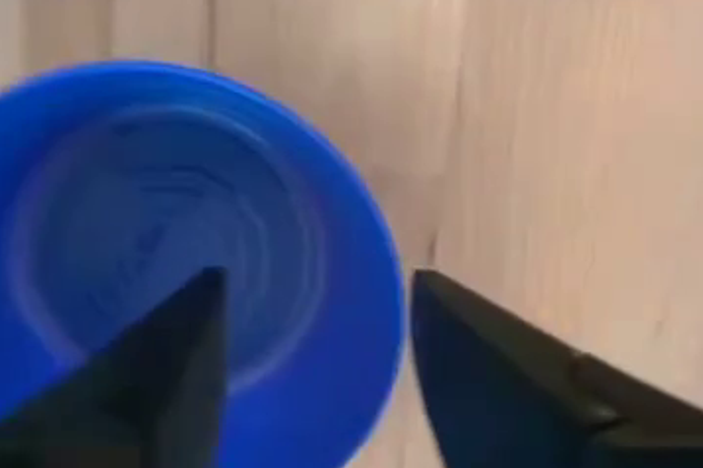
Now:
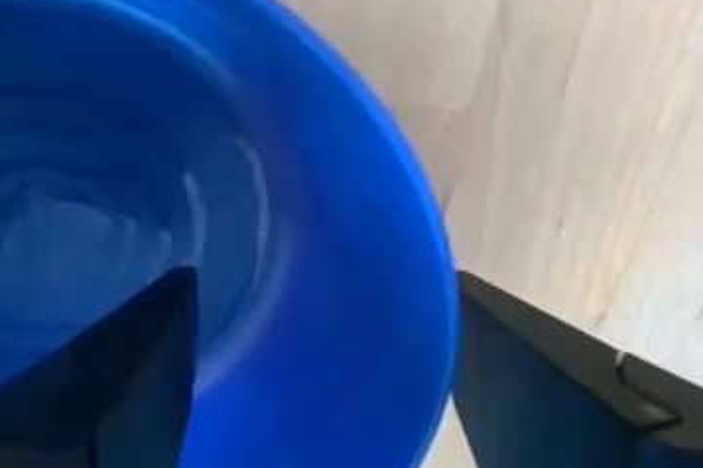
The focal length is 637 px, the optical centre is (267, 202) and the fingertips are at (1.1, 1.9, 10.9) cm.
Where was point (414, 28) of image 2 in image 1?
[399, 125]
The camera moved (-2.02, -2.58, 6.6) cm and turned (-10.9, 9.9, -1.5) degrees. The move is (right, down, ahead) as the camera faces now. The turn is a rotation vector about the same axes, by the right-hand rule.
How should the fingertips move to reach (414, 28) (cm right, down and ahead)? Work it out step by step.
In image 1: (399, 125)
Lens distortion: small
With the camera's turn undone = (399, 125) rotated by (10.9, -9.9, 1.5) degrees = (293, 3)
Shift in x = 293 - 414 = -121 px
Pixels from centre = 293 - 267 = 26 px
Depth = (focal length * move right - pixels from centre * move ahead) / shift = (637 * (-2.02) - 26 * 6.6) / (-121) = (-1286.74 - 171.6) / (-121) = -1458.34 / (-121) = 12.1 cm
Right of the camera = (x - centre x) * depth / focal length = (414 - 267) * 12.1 / 637 = 2.8 cm
Down from the camera = (y - centre y) * depth / focal length = (28 - 202) * 12.1 / 637 = -3.3 cm
Offset = (right, down, depth) - fingertips = (2.8, -3.3, 12.1) - (1.1, 1.9, 10.9) = (1.7, -5.2, 1.2) cm
Between the fingers? no
